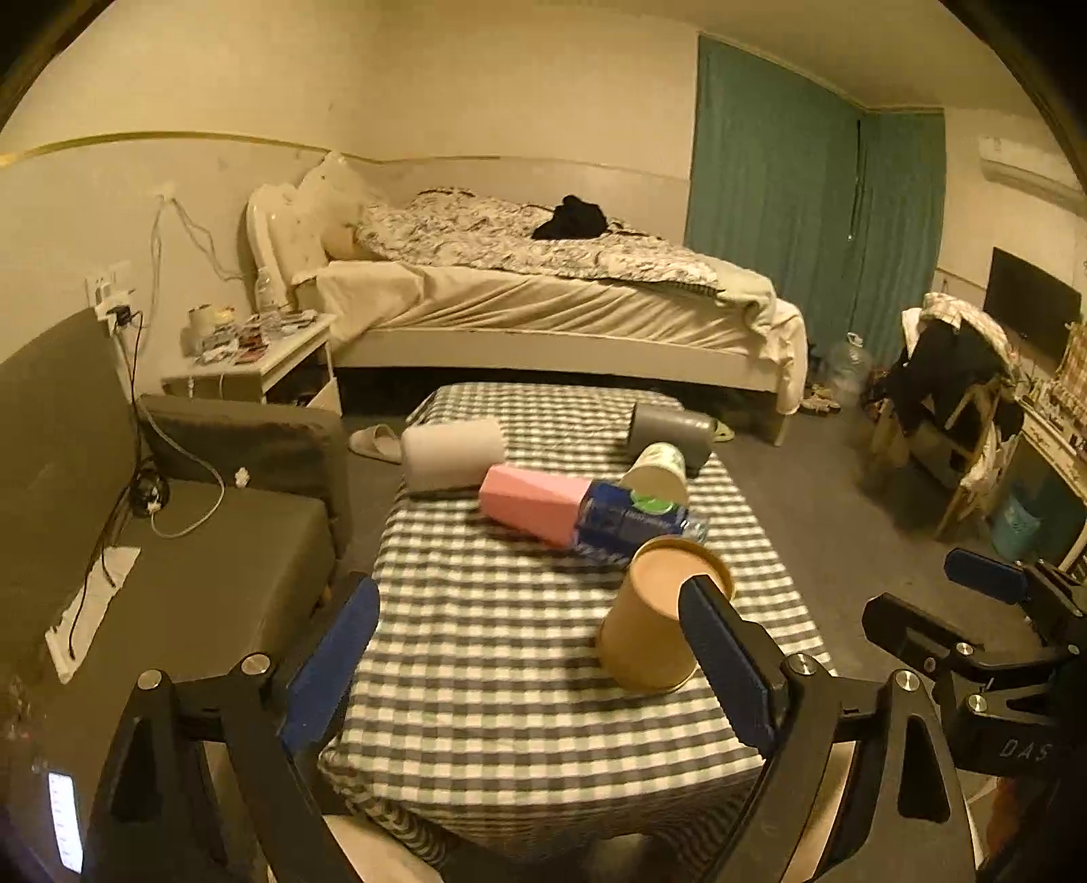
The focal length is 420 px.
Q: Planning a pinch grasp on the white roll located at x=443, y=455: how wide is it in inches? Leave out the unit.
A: 2.6
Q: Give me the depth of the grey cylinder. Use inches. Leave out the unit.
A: 18.3
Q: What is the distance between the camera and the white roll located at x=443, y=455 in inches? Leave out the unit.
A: 15.7
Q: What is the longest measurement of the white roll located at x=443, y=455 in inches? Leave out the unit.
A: 4.0
